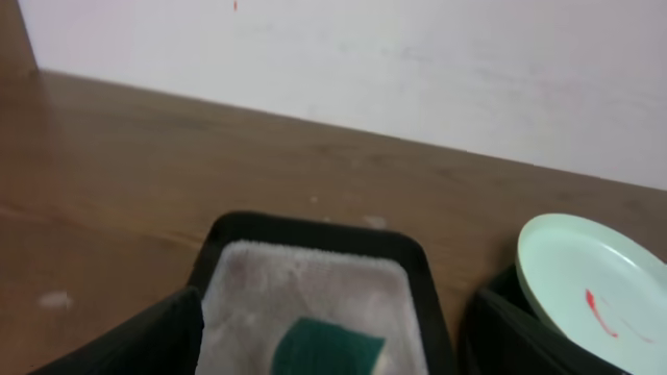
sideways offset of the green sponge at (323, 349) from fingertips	left by 7mm
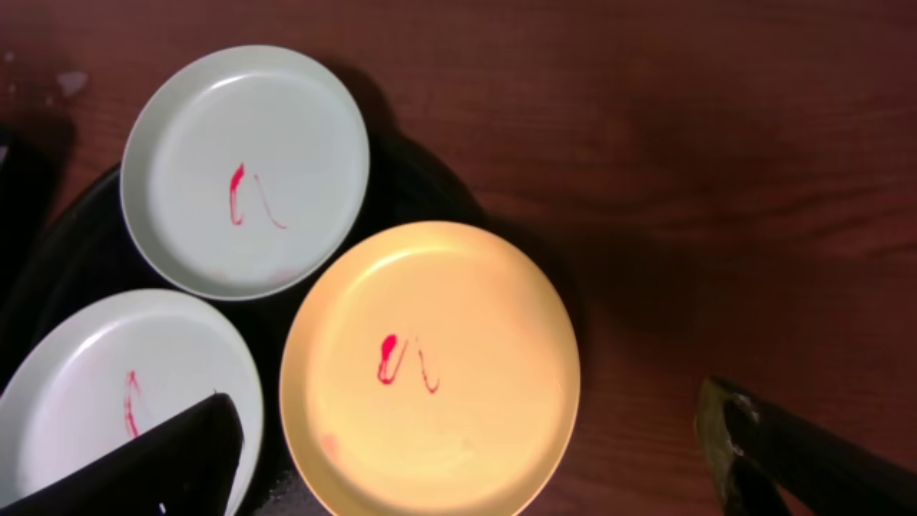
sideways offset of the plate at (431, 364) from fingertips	left by 15mm
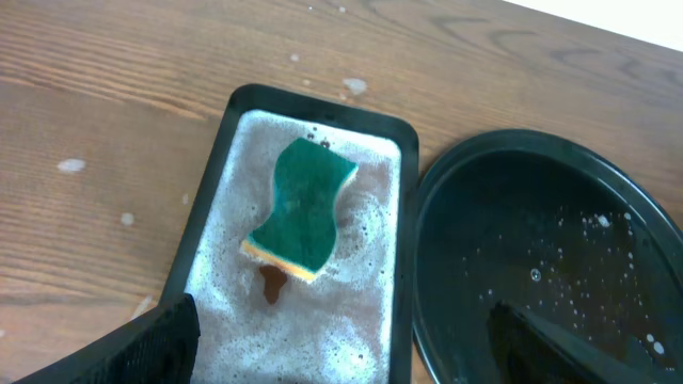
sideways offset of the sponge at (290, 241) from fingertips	left by 43mm
